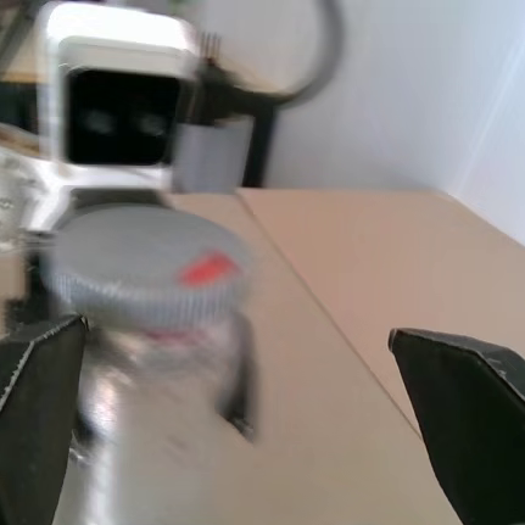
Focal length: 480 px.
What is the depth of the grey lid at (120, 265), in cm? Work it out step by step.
True span ≈ 4.7 cm
Edge pixels: (49, 259), (246, 276)
Span in pixels = sqrt((246 - 49)^2 + (276 - 259)^2) = 198 px
Depth = focal length * true span / span in pixels = 480 * 4.7 / 198 = 11.4 cm
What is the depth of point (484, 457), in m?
0.07
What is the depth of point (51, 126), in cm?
16.2
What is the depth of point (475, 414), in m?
0.07
